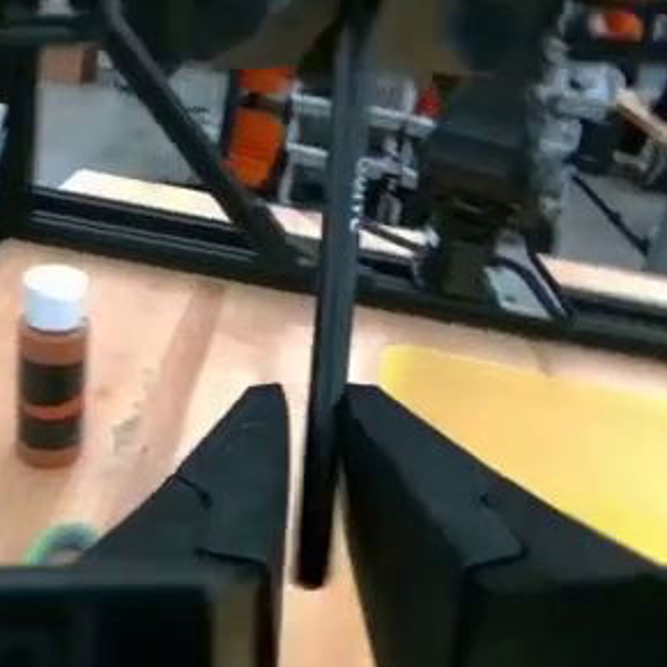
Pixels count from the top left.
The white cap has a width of 25 mm.
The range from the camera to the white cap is 336 mm.
